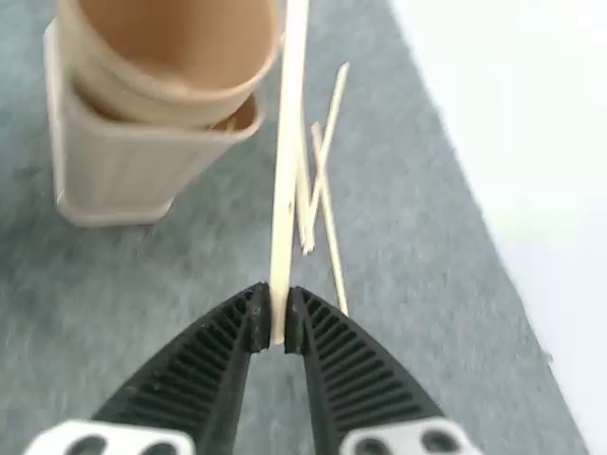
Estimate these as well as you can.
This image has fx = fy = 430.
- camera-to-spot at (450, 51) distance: 20.1 inches.
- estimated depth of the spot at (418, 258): 16.9 inches.
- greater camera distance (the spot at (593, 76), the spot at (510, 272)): The spot at (510, 272).
